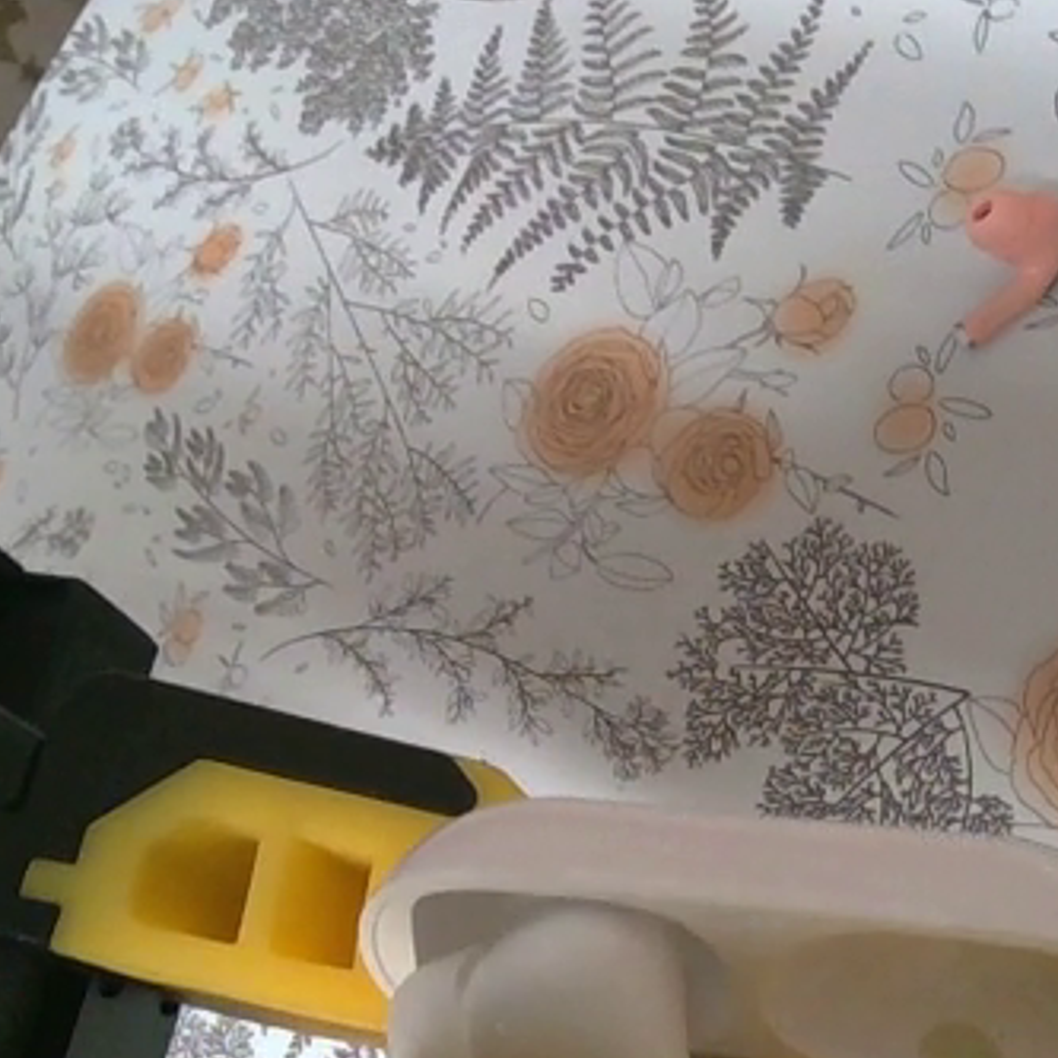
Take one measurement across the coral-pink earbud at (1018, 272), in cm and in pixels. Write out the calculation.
Actual size: about 2.4 cm
Edges: (1017, 317), (1020, 193)
Apparent size = sqrt((1020 - 1017)^2 + (317 - 193)^2) = 124 px
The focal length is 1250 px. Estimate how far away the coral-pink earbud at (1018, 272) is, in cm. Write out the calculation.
Distance from the camera = focal length * actual size / apparent size = 1250 * 2.4 / 124 = 24.2 cm
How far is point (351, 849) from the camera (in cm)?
11.2
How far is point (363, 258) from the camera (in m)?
0.369
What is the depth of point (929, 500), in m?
0.251
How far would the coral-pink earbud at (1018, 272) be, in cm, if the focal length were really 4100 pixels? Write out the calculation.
Distance from the camera = focal length * actual size / apparent size = 4100 * 2.4 / 124 = 79.4 cm
